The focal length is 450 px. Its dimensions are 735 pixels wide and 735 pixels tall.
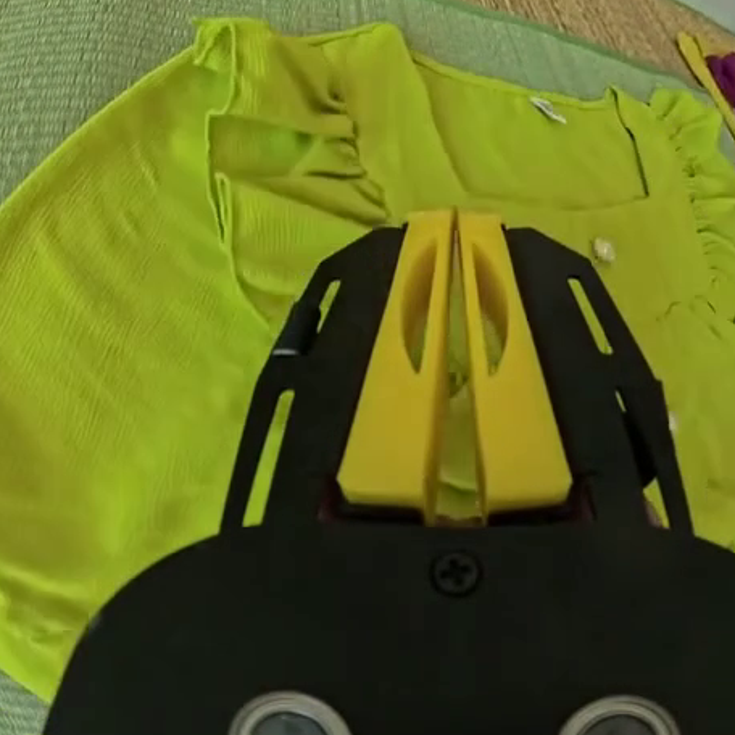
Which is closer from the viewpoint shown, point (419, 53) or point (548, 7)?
point (419, 53)

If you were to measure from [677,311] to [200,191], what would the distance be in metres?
0.340

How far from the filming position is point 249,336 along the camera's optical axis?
0.650ft

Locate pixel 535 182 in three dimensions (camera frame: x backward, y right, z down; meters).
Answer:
(-0.278, 0.115, -0.124)

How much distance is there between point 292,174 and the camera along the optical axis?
20.4 cm

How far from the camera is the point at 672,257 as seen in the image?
312mm

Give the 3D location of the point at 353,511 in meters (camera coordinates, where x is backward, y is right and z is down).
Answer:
(-0.073, -0.003, 0.023)

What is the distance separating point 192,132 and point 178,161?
0.016 metres

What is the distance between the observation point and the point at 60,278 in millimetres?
174

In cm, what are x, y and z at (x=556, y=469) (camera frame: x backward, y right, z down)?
(-6.7, 2.8, 1.7)

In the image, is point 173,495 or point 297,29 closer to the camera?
point 173,495

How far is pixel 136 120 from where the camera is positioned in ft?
0.610

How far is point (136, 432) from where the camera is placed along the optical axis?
179 mm

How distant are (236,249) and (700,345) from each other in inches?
13.50

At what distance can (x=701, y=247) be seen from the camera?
32.9 centimetres

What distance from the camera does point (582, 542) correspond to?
55 millimetres

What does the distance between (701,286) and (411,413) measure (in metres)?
0.374

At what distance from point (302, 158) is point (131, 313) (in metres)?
0.108

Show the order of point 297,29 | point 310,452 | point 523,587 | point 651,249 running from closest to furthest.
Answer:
point 523,587 < point 310,452 < point 297,29 < point 651,249

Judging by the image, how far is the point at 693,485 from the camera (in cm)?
27.2

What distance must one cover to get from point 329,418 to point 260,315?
0.117 m

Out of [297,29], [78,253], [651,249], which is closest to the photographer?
[78,253]
